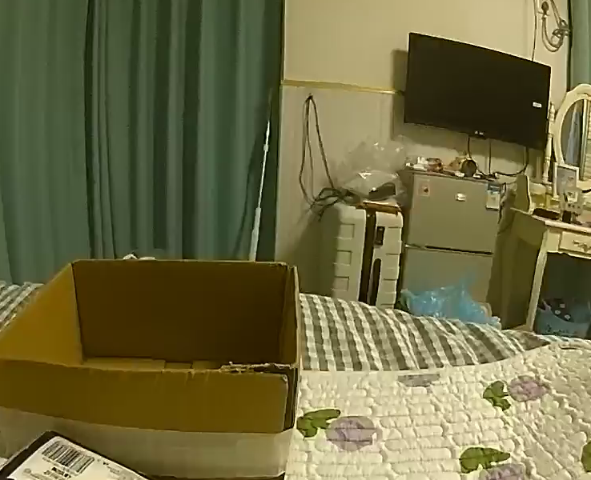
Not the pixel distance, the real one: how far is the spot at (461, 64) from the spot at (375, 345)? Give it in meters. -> About 1.95 m.
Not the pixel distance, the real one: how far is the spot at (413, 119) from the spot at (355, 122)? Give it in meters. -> About 0.26 m.
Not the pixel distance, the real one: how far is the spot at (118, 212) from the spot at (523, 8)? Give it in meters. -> About 2.27 m.
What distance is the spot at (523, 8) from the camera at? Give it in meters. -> About 2.12 m.
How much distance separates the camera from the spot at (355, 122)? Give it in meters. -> About 2.22 m.
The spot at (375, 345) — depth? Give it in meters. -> About 0.55 m.
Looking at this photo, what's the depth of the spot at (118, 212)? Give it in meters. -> About 2.30 m.
